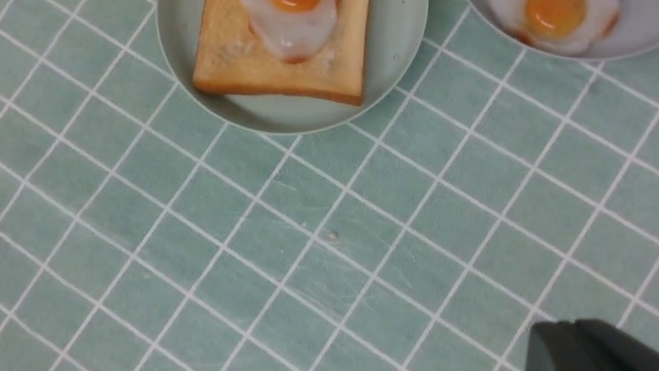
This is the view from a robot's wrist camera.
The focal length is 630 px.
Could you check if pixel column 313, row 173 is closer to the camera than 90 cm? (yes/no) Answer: Yes
